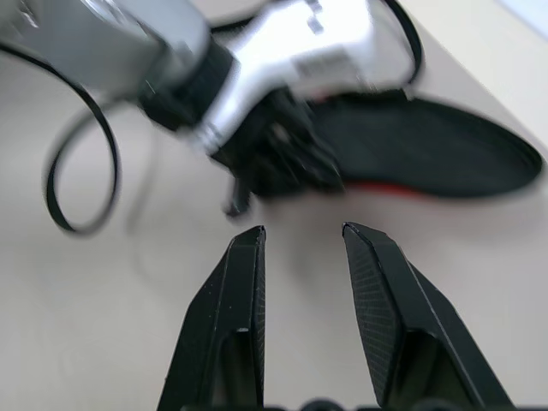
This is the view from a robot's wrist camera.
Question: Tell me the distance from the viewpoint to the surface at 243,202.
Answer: around 0.215 m

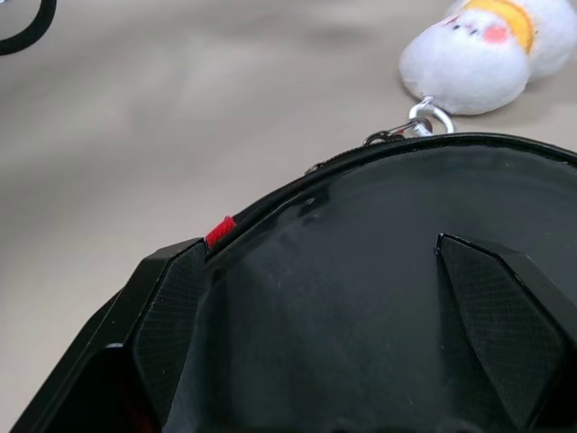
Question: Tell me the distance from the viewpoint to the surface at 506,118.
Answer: around 0.156 m

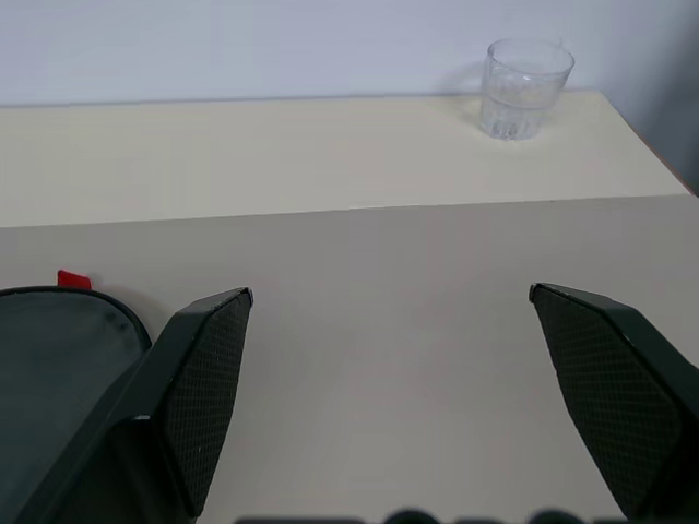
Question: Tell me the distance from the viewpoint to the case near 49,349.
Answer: around 0.276 m

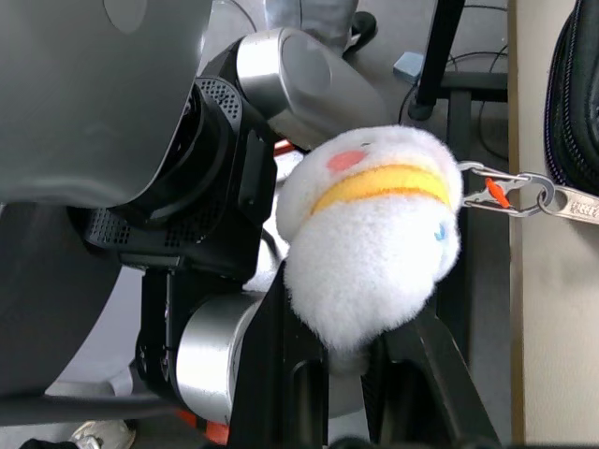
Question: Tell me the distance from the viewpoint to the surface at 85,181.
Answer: around 0.126 m

